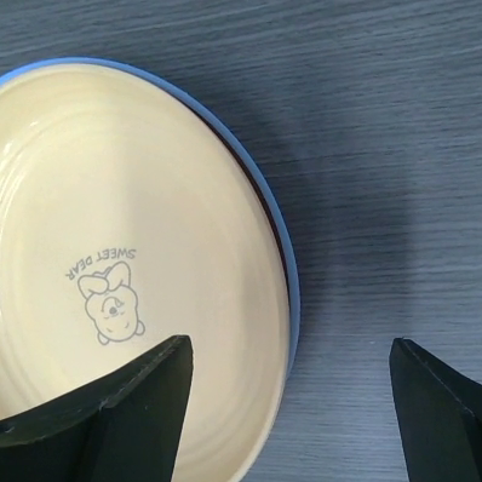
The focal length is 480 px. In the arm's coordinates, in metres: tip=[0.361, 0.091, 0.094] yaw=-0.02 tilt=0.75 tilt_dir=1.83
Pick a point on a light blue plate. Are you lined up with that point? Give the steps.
Light blue plate: pixel (292, 297)
Going straight down, the gripper lands at: (331, 302)
Gap right in the image ≈ -0.008 m
Gap up in the image ≈ 0.009 m
Image right, in the arm's axes = (cos(yaw), sin(yaw)) = (cos(-0.02), sin(-0.02)) = (1.000, -0.020)
Image up, in the arm's axes = (-sin(yaw), cos(yaw)) = (0.020, 1.000)
Move = gap right × image right + gap up × image up = -0.008 × (1.000, -0.020) + 0.009 × (0.020, 1.000) = (-0.008, 0.009) m
New position = tip + move = (0.361, 0.091) + (-0.008, 0.009) = (0.353, 0.100) m
Length of the move = √((-0.008)² + 0.009²) = 0.012 m
Lined up (within 0.02 m)? 0.012 < 0.02, so yes
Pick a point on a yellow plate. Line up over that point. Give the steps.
Yellow plate: pixel (91, 268)
Going straight down, the gripper lands at: (331, 302)
Gap right in the image ≈ -0.114 m
Gap up in the image ≈ 0.014 m
Image right, in the arm's axes = (cos(yaw), sin(yaw)) = (cos(-0.02), sin(-0.02)) = (1.000, -0.020)
Image up, in the arm's axes = (-sin(yaw), cos(yaw)) = (0.020, 1.000)
Move = gap right × image right + gap up × image up = -0.114 × (1.000, -0.020) + 0.014 × (0.020, 1.000) = (-0.114, 0.016) m
New position = tip + move = (0.361, 0.091) + (-0.114, 0.016) = (0.247, 0.107) m
Length of the move = √((-0.114)² + 0.016²) = 0.115 m
Lined up before moving (within 0.02 m)? 0.115 ≥ 0.02, so no
